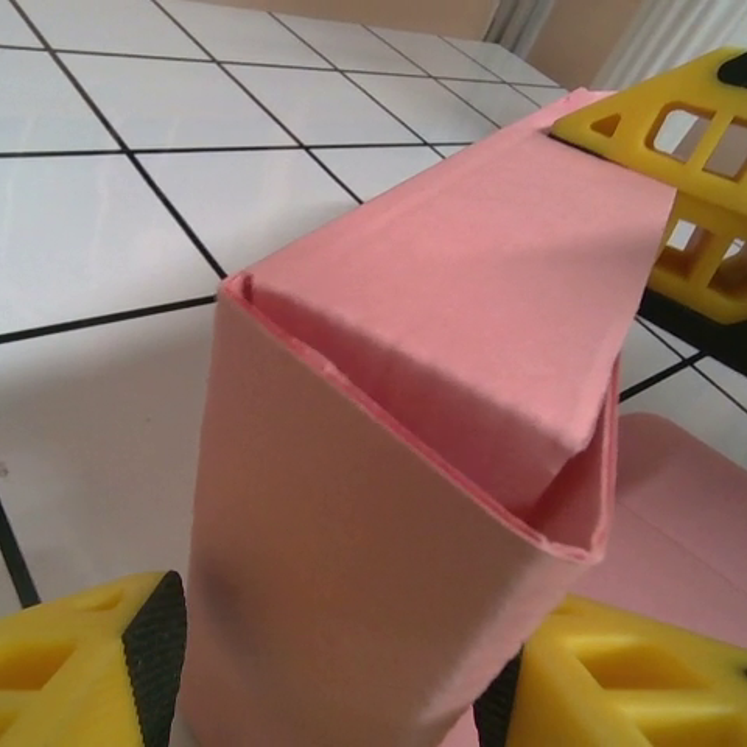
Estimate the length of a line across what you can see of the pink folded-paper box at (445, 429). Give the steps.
Physical span ≈ 4.3 cm
Edges: (210, 383), (613, 462)
Span in the image = sqrt((613 - 210)^2 + (462 - 383)^2) = 411 px
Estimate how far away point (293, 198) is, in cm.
28.9
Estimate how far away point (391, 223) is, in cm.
8.2
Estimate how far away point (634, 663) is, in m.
0.07
